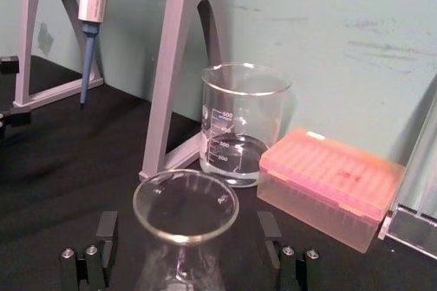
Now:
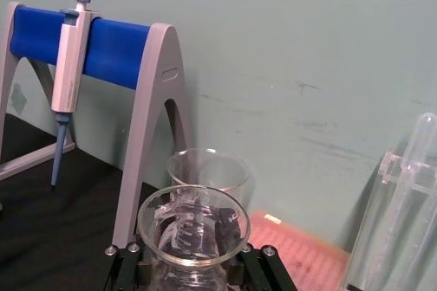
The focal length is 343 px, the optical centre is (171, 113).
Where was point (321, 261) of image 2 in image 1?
[371, 173]
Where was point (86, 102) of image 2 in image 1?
[113, 33]
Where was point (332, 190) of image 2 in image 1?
[385, 99]
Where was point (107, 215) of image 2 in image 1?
[137, 139]
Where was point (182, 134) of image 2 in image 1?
[217, 47]
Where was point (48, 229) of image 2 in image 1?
[79, 151]
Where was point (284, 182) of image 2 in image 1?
[329, 95]
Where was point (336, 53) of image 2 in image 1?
out of view
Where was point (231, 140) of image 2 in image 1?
[269, 55]
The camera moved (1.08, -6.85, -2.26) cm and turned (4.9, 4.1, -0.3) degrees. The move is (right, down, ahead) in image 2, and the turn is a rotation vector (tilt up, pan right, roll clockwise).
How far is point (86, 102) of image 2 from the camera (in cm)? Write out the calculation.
In image 1: (113, 33)
Lens distortion: small
Corrected for the turn = (113, 33) rotated by (-4.9, -4.1, 0.3) degrees = (89, 62)
Disparity in y = 62 - 102 = -40 px
Pixels from centre = 62 - 113 = -51 px
Depth = (focal length * move down - pixels from centre * move ahead) / disparity = (343 * (-6.85) - (-51) * (-2.26)) / (-40) = (-2349.55 - 115.26) / (-40) = -2464.81 / (-40) = 61.6 cm
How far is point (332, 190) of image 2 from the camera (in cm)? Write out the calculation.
In image 1: (385, 99)
Lens distortion: small
Corrected for the turn = (385, 99) rotated by (-4.9, -4.1, 0.3) degrees = (352, 129)
Disparity in y = 129 - 190 = -61 px
Pixels from centre = 129 - 113 = 16 px
Depth = (focal length * move down - pixels from centre * move ahead) / disparity = (343 * (-6.85) - 16 * (-2.26)) / (-61) = (-2349.55 - (-36.16)) / (-61) = -2313.39 / (-61) = 37.9 cm
